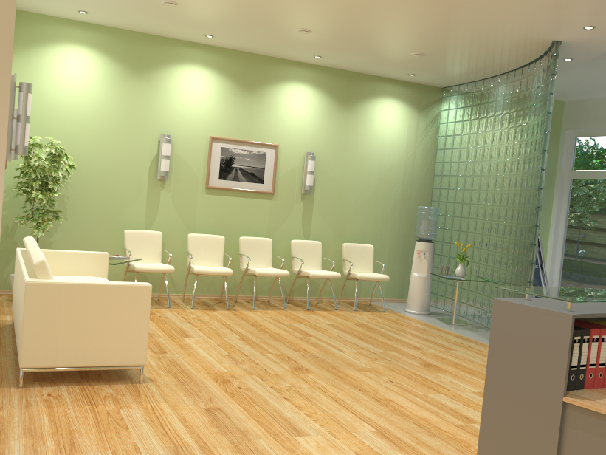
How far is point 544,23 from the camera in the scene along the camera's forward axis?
6.37 meters

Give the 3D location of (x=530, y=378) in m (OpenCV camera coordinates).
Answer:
(1.04, 0.69, 3.04)

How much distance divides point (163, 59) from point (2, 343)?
4.25 meters

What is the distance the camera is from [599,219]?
10643 mm

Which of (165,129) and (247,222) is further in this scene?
(247,222)

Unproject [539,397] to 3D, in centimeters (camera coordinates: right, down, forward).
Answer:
(107, 77, 300)

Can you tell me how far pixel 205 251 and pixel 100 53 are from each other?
2785 millimetres

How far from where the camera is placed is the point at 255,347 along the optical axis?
6.29 meters

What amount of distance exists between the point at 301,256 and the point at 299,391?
420cm

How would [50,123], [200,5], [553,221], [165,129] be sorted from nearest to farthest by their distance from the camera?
[200,5] < [50,123] < [165,129] < [553,221]

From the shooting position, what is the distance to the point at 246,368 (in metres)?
5.50

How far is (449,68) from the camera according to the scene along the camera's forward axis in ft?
28.7

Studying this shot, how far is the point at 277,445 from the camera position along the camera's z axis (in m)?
3.88

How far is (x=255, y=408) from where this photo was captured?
14.8 ft

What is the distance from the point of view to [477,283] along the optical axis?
900cm

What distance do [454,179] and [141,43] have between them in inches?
190

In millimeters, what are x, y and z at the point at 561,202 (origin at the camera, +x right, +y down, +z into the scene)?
(4398, -421, 11300)

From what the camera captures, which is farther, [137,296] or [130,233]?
[130,233]

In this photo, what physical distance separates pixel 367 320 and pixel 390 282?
6.09ft

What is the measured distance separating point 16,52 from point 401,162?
5514mm

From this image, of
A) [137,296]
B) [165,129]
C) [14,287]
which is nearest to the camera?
[137,296]

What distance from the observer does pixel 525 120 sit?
8.03 meters
